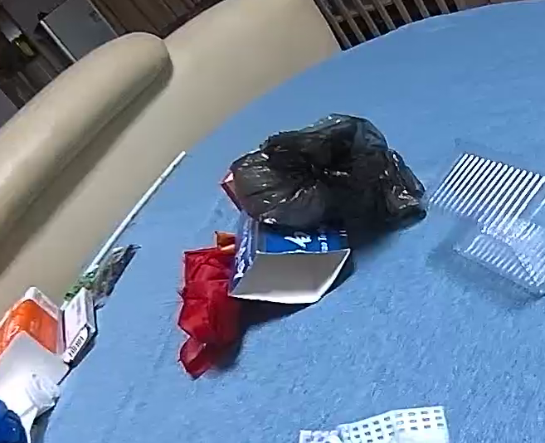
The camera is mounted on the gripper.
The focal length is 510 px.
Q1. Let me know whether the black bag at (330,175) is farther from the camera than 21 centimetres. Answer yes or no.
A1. Yes

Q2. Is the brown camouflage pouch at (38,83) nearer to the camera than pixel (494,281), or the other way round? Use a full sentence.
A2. I don't see a brown camouflage pouch.

